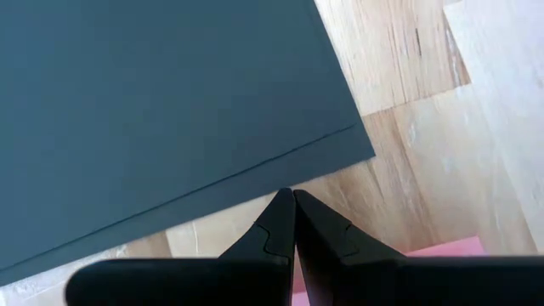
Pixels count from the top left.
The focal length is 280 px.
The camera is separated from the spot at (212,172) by 4.5 inches.
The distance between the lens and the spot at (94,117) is 4.9 inches.
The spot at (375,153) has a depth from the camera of 4.1 inches.
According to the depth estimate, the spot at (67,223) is 4.8 inches from the camera.
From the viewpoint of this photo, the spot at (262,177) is 4.4 inches away.
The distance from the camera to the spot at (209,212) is 4.5 inches.
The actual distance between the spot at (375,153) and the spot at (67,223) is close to 5.4 inches.
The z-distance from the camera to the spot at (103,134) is 4.8 inches.
